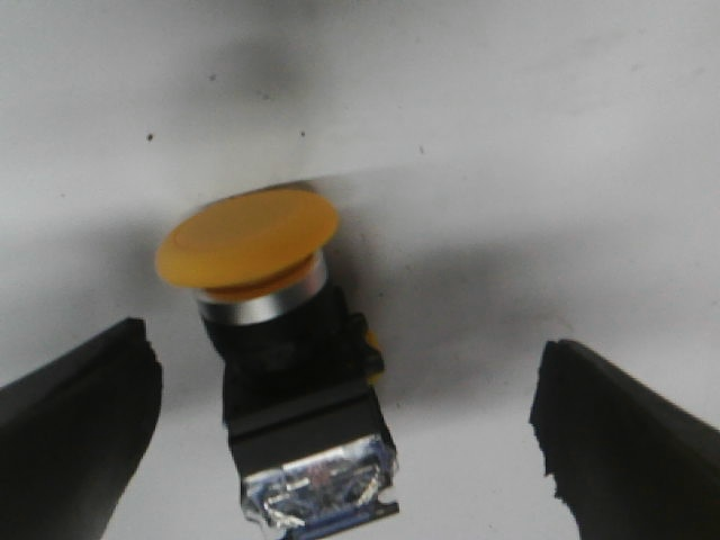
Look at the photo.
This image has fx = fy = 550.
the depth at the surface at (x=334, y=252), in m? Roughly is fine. 0.14 metres
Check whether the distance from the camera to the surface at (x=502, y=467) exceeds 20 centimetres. no
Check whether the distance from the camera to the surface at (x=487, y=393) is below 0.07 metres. no
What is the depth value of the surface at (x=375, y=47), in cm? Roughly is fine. 13 centimetres
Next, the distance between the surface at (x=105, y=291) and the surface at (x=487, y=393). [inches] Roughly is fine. 4 inches
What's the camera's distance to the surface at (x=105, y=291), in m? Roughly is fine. 0.13 metres
